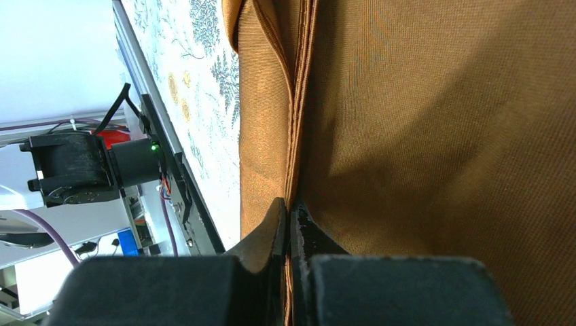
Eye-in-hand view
State whether the cloth at column 409, row 95 appears left or right of the gripper.
A) left
B) right
B
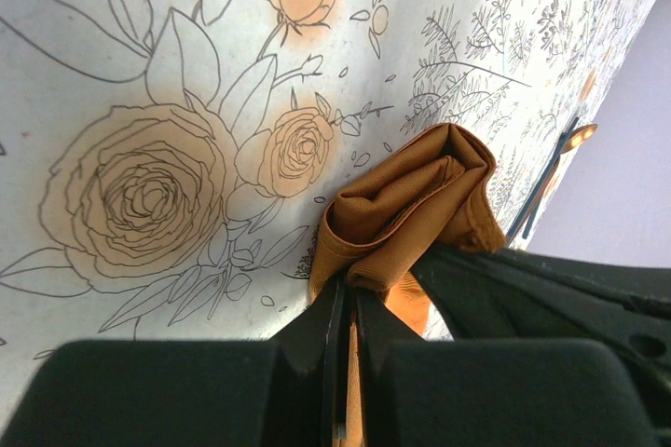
State whether the cloth at column 416, row 204 appears left or right of the gripper.
A) left
B) right
B
